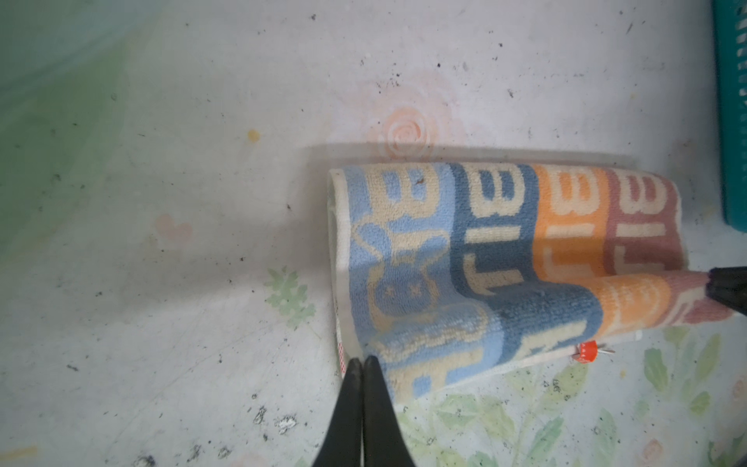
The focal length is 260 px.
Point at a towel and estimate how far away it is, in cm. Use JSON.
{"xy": [494, 263], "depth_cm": 16.1}
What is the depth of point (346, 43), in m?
0.15
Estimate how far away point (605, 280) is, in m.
0.15
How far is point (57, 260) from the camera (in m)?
0.12
